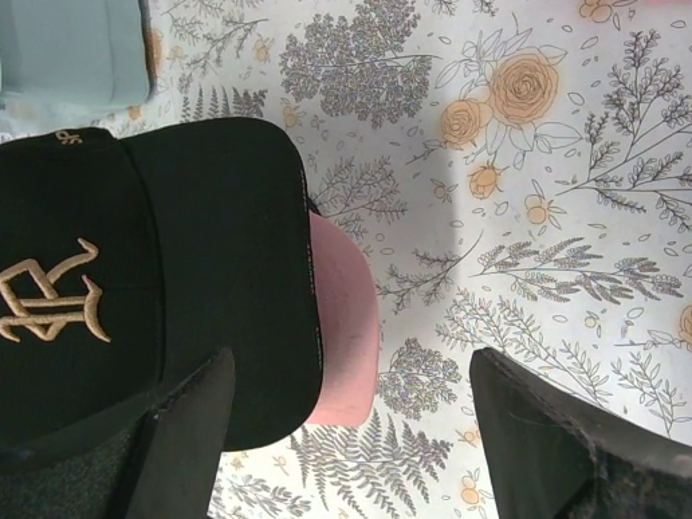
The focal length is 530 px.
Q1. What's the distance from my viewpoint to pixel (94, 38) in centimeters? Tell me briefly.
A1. The depth is 44.3 centimetres.

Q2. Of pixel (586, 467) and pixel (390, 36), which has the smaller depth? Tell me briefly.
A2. Pixel (586, 467) is nearer.

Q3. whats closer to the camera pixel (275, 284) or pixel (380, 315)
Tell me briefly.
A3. Pretty sure it's pixel (275, 284).

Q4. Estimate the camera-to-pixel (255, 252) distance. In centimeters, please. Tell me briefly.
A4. The camera is 22.5 centimetres from pixel (255, 252).

